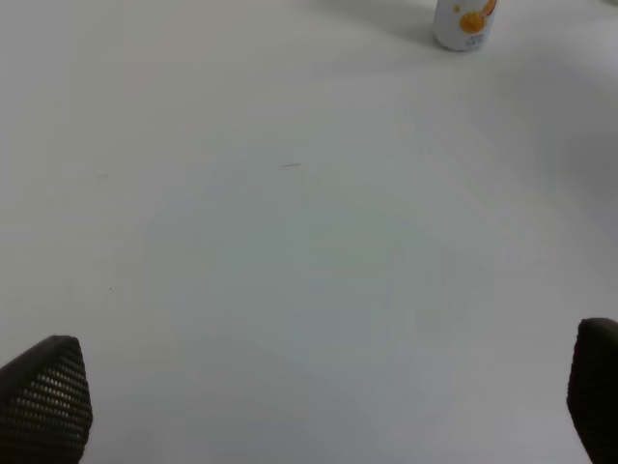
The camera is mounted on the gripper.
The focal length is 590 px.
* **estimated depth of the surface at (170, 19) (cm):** 55.5
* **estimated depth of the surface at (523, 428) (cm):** 34.6
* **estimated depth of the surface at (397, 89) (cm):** 49.9
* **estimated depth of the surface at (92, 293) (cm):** 40.1
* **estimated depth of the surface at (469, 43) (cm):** 51.1
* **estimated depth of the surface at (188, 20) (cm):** 55.3
